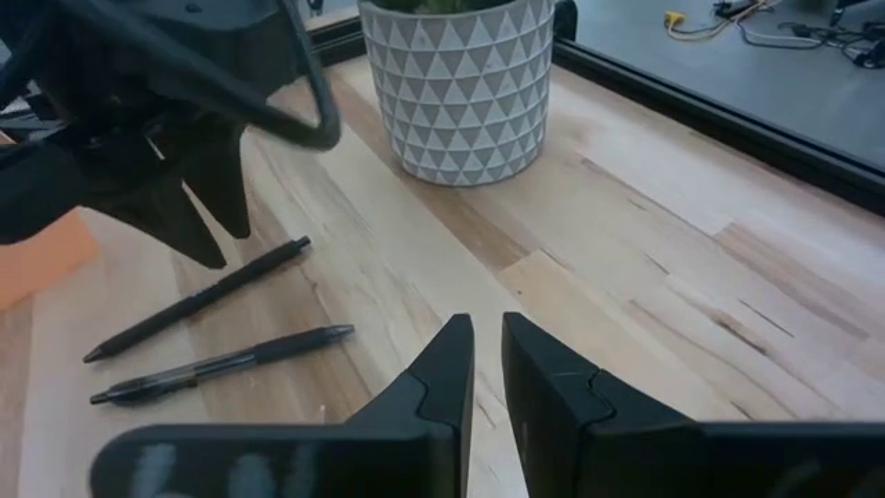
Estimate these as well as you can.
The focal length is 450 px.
finger-to-patterned pot at pixel (463, 83) gap: 21.3 cm
